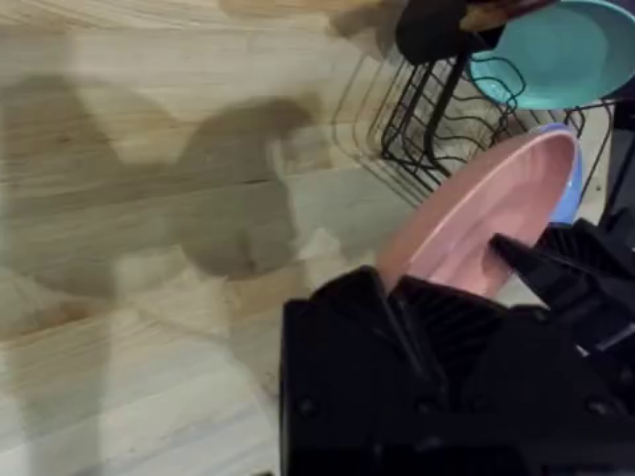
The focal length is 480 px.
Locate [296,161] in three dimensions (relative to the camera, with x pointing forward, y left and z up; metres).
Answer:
(0.495, 0.022, 0.078)

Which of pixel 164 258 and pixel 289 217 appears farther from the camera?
pixel 289 217

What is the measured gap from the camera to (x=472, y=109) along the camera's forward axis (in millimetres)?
651

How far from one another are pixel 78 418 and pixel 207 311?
0.144m

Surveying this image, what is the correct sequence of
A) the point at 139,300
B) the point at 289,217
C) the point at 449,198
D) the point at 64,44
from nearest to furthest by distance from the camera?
1. the point at 449,198
2. the point at 64,44
3. the point at 139,300
4. the point at 289,217

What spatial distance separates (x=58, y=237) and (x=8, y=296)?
58 mm

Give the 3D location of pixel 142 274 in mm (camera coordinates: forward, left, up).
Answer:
(413, 155, -32)

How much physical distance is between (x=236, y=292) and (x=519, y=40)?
43.9cm

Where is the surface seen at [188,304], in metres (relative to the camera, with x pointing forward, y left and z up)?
(0.446, 0.122, -0.063)

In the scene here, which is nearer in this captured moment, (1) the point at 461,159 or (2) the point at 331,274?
(2) the point at 331,274

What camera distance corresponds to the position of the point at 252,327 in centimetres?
49.6

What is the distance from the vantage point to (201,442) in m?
0.482

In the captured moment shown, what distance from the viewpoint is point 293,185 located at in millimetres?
497

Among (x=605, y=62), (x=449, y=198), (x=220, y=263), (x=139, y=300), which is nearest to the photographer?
(x=449, y=198)

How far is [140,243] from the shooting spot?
0.407 meters

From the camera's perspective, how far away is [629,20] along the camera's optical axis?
527 mm

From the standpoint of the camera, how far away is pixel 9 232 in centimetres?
34.3

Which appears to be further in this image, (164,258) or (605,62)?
(605,62)

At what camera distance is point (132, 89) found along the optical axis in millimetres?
382

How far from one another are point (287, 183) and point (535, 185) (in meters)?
0.245

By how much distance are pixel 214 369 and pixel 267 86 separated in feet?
0.931

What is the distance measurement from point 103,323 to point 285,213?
20.5cm

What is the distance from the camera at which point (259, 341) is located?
0.505 meters
